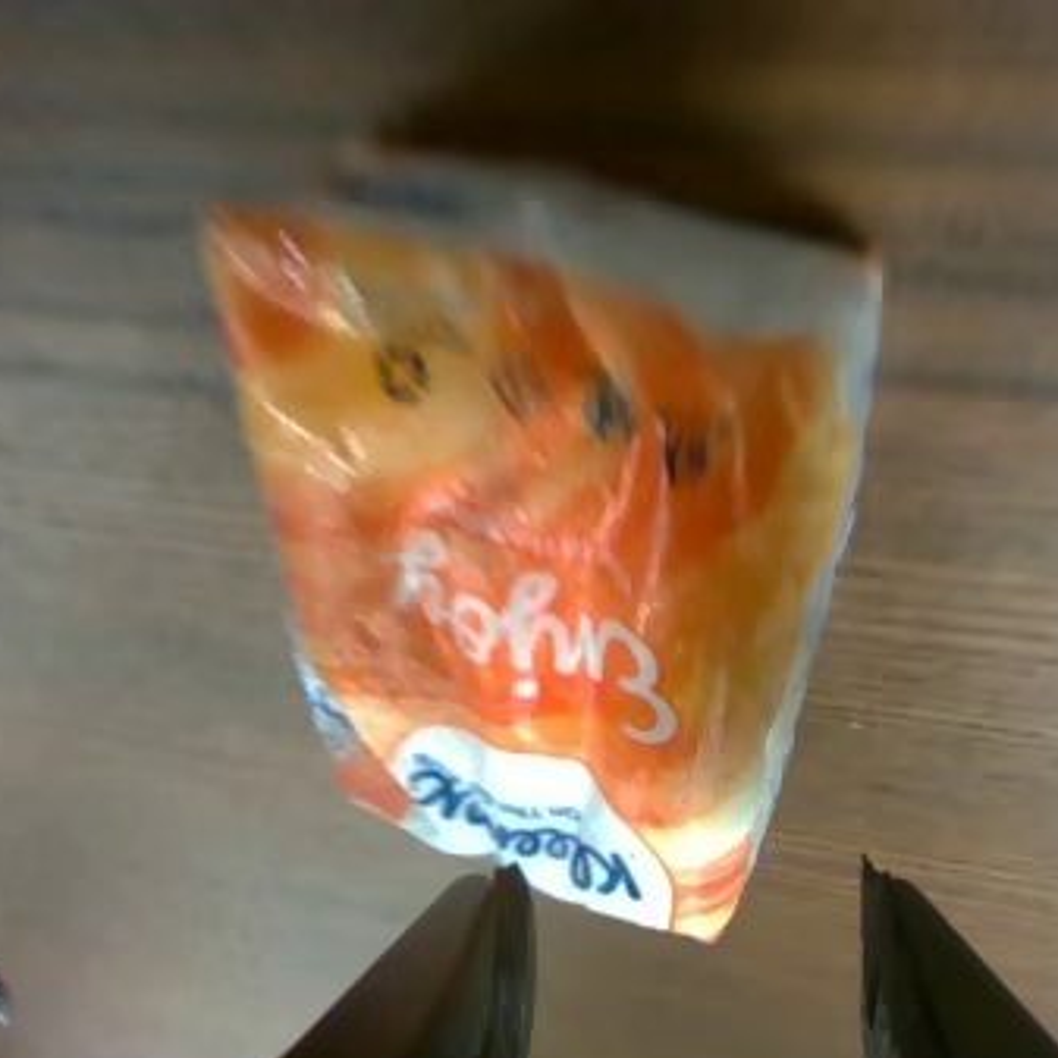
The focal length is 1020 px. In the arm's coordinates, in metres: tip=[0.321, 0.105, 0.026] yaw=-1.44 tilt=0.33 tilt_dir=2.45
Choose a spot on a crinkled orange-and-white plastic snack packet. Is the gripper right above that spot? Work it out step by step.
Crinkled orange-and-white plastic snack packet: at (550, 362)
Where the gripper would land: (689, 871)
Error right in the image ~ -0.014 m
Error up in the image ~ 0.050 m
Image right, in the arm's axes = (cos(yaw), sin(yaw)) = (cos(-1.44), sin(-1.44)) = (0.130, -0.991)
Image up, in the arm's axes = (-sin(yaw), cos(yaw)) = (0.991, 0.130)
Move = error right * image right + error up * image up = -0.014 * (0.130, -0.991) + 0.050 * (0.991, 0.130) = (0.048, 0.020) m
Goal = tip + move = (0.321, 0.105) + (0.048, 0.020) = (0.369, 0.125) m
Length of the move = sqrt(0.048**2 + 0.020**2) = 0.052 m
Lined up (within 0.02 m)? 0.052 >= 0.02, so no
